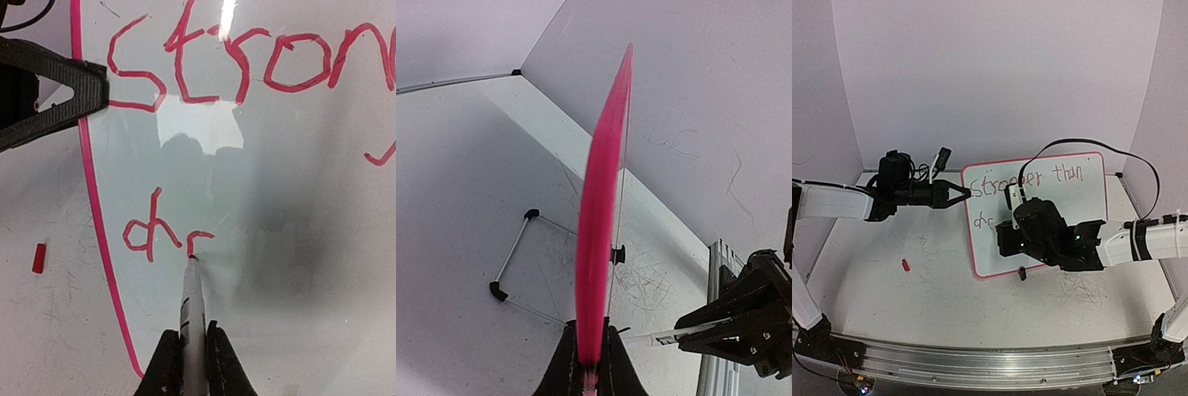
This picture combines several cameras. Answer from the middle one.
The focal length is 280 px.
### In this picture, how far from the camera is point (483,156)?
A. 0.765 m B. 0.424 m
B

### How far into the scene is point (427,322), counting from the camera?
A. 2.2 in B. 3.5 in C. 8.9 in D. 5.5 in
C

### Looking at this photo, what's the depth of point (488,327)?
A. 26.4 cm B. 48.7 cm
A

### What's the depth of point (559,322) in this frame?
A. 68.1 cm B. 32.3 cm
B

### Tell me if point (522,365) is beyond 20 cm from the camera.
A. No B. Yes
B

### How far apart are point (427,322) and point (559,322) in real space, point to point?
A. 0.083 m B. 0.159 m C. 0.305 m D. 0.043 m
B

